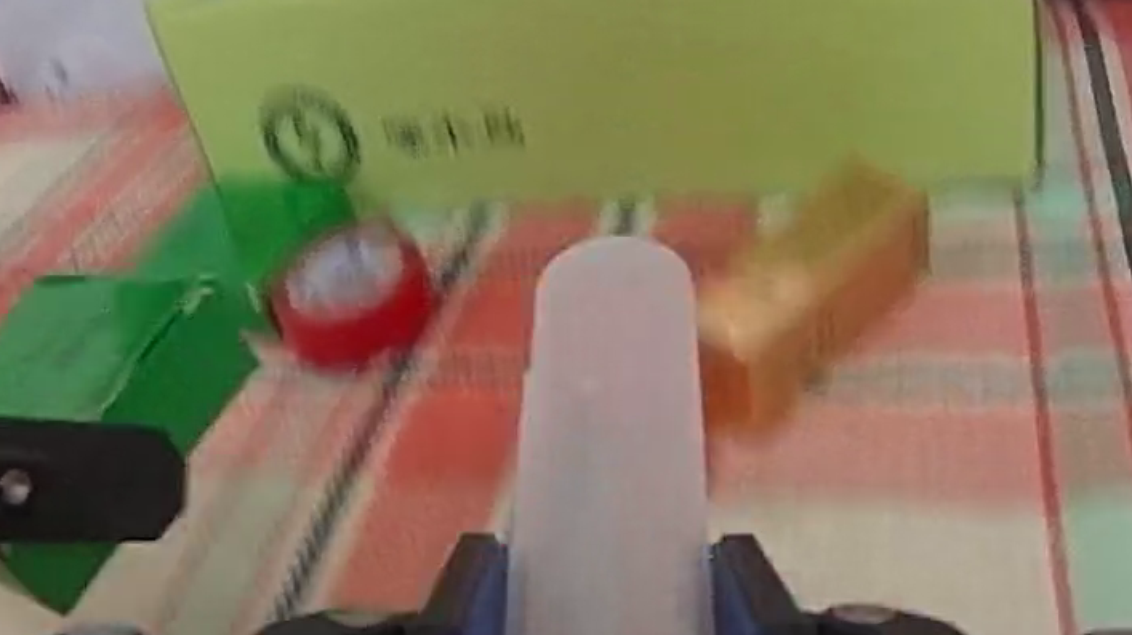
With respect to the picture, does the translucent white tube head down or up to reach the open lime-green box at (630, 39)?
Up
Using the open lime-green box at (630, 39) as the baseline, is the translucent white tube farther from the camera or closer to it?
Closer
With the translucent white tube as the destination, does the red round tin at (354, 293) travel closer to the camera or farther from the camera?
Closer
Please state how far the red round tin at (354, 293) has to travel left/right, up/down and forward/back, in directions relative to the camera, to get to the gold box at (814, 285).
Right by 0.121 meters; up by 0.003 meters; back by 0.048 meters
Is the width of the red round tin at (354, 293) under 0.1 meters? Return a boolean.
True
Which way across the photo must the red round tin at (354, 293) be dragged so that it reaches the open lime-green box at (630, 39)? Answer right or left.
Right
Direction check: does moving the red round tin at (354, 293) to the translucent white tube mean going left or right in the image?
Right
